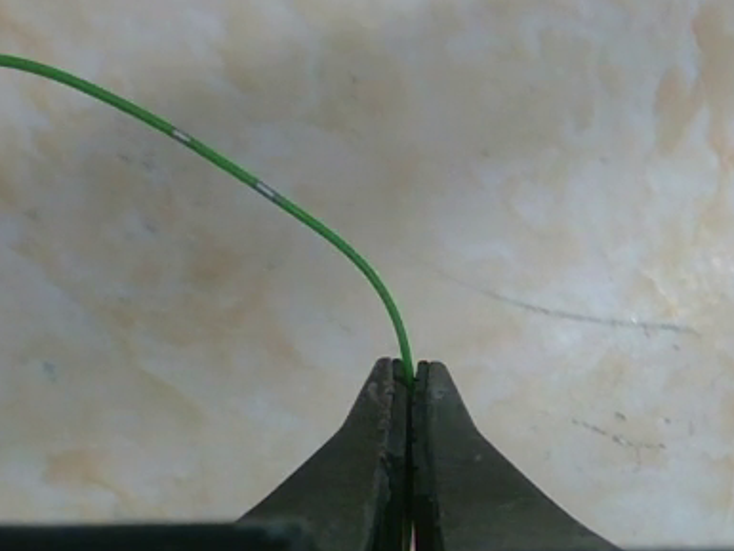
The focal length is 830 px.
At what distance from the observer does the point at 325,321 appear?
0.281 metres

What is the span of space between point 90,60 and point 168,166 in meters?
0.045

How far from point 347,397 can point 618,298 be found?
9.7cm

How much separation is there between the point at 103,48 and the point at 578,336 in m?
0.189

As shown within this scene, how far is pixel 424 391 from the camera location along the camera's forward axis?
0.128 metres

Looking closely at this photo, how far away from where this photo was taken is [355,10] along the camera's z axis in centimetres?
27.8

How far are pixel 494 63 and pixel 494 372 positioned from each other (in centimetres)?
10.4

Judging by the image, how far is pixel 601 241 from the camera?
0.894ft

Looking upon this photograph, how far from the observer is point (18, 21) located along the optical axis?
288 mm

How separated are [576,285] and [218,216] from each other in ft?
0.405

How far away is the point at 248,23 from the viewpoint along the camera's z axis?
0.281 m

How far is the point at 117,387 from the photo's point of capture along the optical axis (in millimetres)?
288

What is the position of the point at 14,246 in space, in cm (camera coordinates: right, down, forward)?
(-12.1, -1.0, 29.0)

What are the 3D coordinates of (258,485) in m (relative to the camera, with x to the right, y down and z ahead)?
(-0.037, 0.072, 0.285)

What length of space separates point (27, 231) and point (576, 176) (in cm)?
18.8

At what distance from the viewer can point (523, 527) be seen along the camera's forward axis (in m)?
0.078

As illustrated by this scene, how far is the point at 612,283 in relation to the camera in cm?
27.2

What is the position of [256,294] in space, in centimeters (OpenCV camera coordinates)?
(-3.7, 0.7, 28.3)
